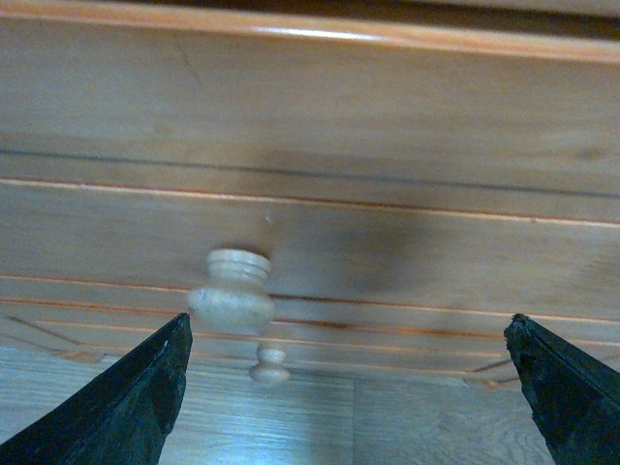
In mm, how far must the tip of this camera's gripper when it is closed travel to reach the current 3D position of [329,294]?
34

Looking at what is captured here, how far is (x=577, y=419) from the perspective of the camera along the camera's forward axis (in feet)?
0.252

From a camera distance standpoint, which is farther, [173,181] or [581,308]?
[581,308]

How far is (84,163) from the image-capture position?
0.077 meters

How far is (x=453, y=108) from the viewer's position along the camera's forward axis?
0.059 meters

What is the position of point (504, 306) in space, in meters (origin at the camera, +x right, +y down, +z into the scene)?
(0.068, 0.024, 0.135)

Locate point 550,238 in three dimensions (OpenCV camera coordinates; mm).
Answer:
(57, 0, 91)

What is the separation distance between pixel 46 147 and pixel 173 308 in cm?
10.4

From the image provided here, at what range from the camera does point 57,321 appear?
0.210 metres

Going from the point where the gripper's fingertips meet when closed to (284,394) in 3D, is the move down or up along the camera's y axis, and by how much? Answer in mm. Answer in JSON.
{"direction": "down", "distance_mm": 143}

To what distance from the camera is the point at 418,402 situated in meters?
0.405

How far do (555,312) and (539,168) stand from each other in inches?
3.55

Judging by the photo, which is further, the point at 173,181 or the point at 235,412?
the point at 235,412

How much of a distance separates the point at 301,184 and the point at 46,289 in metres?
0.132

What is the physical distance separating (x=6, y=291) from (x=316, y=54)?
0.567ft

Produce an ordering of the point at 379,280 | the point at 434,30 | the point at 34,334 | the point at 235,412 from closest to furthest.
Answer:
the point at 434,30
the point at 379,280
the point at 34,334
the point at 235,412

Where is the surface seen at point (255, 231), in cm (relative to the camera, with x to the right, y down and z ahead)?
(-1.4, -0.2, 9.8)

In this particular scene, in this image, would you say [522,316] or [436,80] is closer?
[436,80]

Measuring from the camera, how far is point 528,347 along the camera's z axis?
91 mm

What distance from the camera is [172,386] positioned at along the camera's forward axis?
88 millimetres

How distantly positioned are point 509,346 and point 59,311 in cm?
19.7

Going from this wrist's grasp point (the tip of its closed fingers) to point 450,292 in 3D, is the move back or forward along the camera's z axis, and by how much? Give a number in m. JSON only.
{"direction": "forward", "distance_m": 0.025}

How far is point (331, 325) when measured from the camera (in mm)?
174

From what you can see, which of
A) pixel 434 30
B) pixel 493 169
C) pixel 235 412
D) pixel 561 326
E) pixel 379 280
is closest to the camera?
pixel 434 30

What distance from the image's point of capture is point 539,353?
87 millimetres

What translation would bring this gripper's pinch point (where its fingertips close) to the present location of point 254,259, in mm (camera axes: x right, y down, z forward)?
(-23, -17, 5)

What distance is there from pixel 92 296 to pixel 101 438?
111 mm
